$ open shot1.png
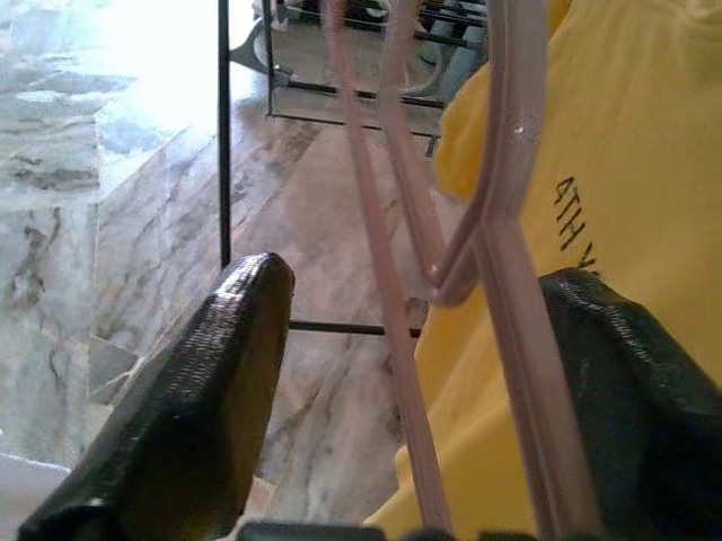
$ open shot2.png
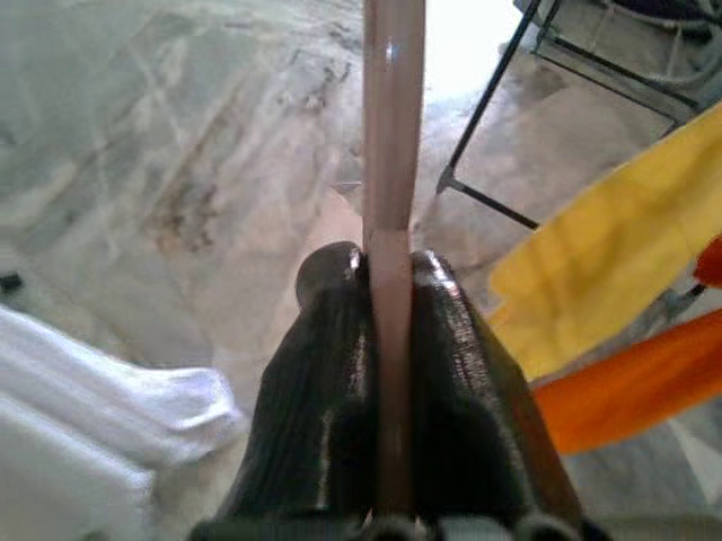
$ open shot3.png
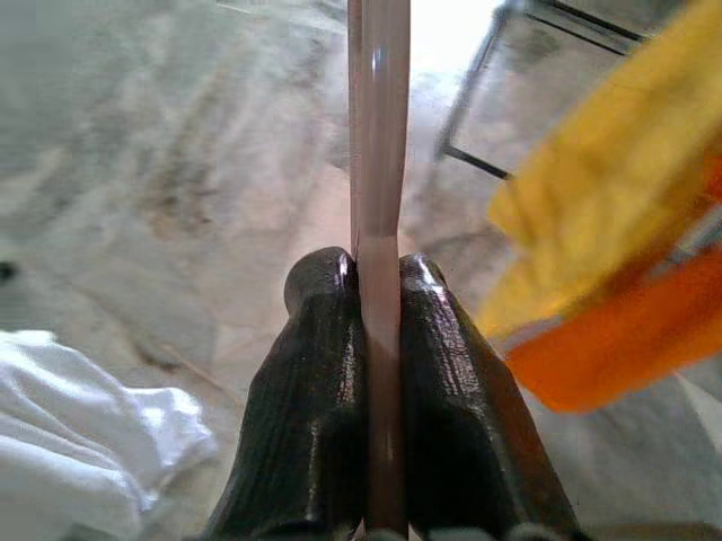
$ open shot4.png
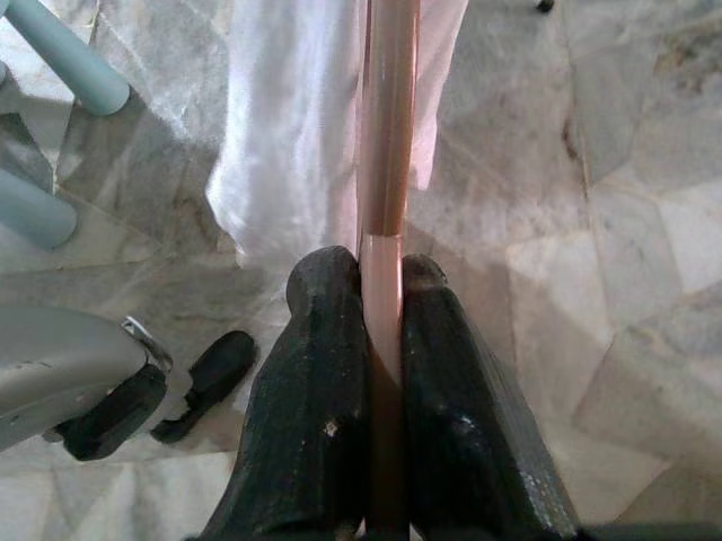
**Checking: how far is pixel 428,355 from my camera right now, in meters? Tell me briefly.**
Close to 0.064 metres.

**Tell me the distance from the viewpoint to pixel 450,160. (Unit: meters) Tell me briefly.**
0.799 metres.

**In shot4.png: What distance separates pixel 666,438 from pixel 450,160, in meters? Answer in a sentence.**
It comes to 0.546 metres.

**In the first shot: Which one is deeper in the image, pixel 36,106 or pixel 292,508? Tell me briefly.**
Pixel 36,106, by depth.

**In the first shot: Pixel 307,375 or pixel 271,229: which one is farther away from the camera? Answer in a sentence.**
The farther one is pixel 271,229.

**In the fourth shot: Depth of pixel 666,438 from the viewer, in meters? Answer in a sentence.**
It's roughly 0.684 metres from the lens.

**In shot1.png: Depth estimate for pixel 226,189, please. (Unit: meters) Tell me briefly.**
About 0.710 metres from the camera.

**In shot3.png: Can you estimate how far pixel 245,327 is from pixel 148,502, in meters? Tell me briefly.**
Somewhere around 0.280 metres.

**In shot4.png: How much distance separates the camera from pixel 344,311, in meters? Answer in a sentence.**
The camera is 0.070 metres from pixel 344,311.

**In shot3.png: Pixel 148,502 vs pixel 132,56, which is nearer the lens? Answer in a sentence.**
Pretty sure it's pixel 148,502.

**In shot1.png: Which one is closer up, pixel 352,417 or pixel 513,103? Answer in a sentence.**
Pixel 513,103 is closer to the camera.

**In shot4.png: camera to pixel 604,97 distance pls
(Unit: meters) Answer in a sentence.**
Its depth is about 0.842 metres.

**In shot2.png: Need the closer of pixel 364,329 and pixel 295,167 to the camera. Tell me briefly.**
Looks like pixel 364,329.

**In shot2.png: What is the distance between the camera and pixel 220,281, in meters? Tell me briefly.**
Depth: 0.838 metres.

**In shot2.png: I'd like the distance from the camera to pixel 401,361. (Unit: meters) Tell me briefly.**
Somewhere near 0.069 metres.

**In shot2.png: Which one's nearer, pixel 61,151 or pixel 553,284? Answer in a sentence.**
Pixel 553,284 is nearer the lens.

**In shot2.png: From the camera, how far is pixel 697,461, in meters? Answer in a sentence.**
Its depth is about 0.819 metres.

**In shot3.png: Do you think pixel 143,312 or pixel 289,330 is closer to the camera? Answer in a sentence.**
That's pixel 289,330.

